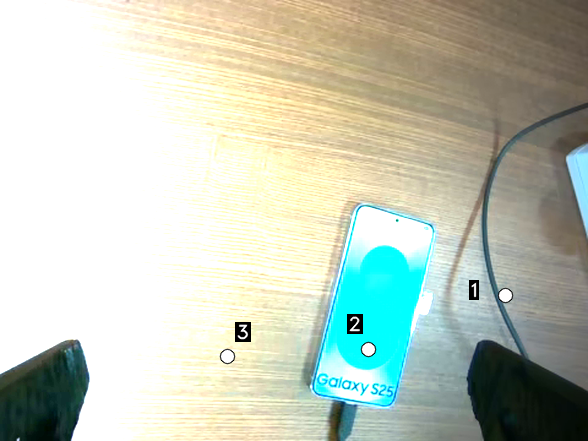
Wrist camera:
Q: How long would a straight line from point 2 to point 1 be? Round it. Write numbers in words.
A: fourteen centimetres
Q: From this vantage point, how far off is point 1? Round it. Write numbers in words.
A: thirty-five centimetres
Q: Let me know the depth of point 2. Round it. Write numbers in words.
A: thirty centimetres
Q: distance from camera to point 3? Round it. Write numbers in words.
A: twenty-eight centimetres
